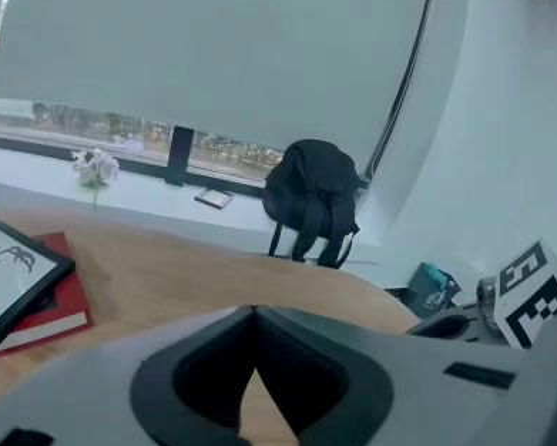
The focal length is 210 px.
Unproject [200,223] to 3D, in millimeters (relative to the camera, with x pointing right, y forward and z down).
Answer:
(-234, 616, 2)

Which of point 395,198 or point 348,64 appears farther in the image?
point 395,198

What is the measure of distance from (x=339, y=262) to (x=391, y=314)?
471 millimetres

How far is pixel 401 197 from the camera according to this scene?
2.939ft

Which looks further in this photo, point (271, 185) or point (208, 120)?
point (271, 185)

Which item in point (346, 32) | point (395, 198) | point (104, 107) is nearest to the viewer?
point (104, 107)

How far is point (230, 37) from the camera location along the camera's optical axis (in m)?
0.545

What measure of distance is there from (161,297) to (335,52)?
3.121ft

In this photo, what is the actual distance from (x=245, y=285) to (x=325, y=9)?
3.120 ft

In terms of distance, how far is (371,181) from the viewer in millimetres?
1061

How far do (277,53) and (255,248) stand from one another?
693 millimetres

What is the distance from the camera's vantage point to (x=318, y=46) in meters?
0.650

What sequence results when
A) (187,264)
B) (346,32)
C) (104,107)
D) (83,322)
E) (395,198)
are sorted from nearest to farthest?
(83,322)
(187,264)
(104,107)
(346,32)
(395,198)

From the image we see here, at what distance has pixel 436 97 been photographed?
733mm

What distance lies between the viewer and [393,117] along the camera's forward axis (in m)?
0.917

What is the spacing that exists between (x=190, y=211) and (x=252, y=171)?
42.2 centimetres

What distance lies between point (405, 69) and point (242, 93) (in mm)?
795

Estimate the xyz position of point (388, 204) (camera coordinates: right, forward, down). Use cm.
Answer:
(51.0, 95.7, -7.9)

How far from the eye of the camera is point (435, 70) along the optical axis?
721 millimetres

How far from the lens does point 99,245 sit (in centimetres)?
29.9

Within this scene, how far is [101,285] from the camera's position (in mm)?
244

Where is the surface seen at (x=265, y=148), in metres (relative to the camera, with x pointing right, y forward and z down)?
(-0.049, 0.836, -0.301)

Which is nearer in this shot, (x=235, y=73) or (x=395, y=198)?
(x=235, y=73)
